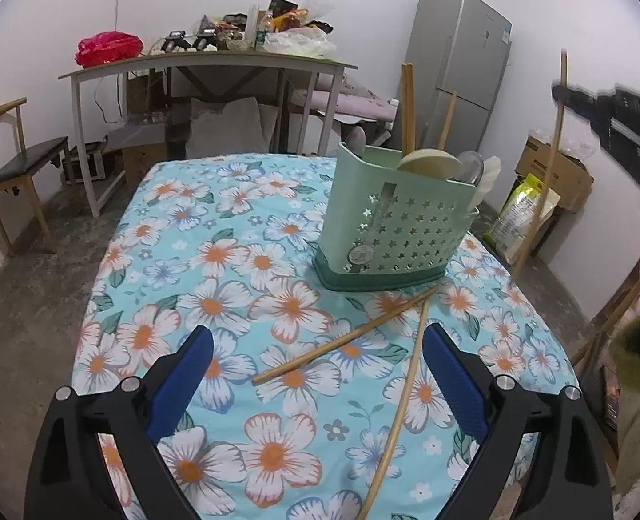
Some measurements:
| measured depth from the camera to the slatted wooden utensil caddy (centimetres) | not in this picture |
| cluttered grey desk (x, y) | column 210, row 57 |
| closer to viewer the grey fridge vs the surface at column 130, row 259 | surface at column 130, row 259 |
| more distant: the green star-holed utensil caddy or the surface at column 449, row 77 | surface at column 449, row 77 |
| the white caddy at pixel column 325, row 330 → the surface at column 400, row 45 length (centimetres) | not in frame |
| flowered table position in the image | column 175, row 283 |
